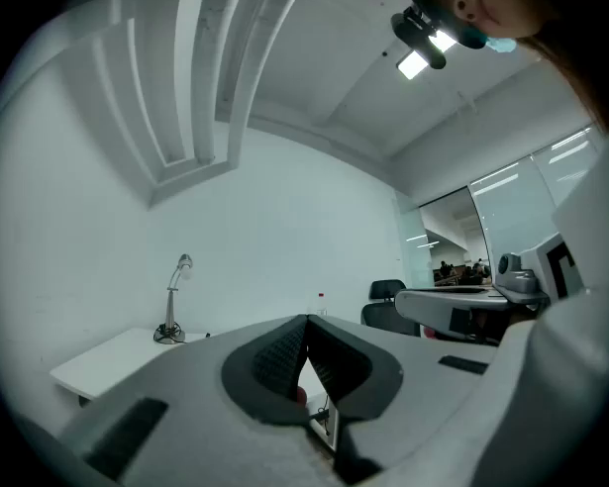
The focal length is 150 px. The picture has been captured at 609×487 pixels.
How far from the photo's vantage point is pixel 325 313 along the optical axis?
2.929 ft

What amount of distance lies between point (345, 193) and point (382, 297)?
1076 millimetres

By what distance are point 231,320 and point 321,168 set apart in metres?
1.46

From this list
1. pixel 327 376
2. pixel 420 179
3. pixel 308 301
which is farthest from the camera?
pixel 420 179

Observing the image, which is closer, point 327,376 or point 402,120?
point 327,376

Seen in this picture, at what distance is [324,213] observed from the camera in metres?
1.25

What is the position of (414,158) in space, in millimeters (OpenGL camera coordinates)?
(2080, 1610, -2225)

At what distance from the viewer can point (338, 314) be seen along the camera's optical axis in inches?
42.39

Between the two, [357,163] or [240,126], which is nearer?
[240,126]

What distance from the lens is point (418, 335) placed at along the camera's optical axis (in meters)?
0.95

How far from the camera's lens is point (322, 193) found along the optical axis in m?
1.30

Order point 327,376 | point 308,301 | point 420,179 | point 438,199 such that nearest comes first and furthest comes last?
1. point 327,376
2. point 308,301
3. point 438,199
4. point 420,179

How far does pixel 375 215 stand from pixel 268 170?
1.22m

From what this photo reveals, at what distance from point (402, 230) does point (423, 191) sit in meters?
1.05

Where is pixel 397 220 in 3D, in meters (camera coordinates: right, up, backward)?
(1.242, 0.311, -1.794)

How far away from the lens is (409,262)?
1.69 metres

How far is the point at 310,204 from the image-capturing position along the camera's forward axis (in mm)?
1207

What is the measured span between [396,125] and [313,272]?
282.9cm

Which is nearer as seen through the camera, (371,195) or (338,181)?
(338,181)

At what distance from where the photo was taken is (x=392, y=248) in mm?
1585

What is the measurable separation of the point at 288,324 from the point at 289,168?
132.6cm

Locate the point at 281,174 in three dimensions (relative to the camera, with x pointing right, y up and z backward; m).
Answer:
(-0.188, 0.567, -1.158)

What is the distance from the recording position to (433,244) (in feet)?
12.94
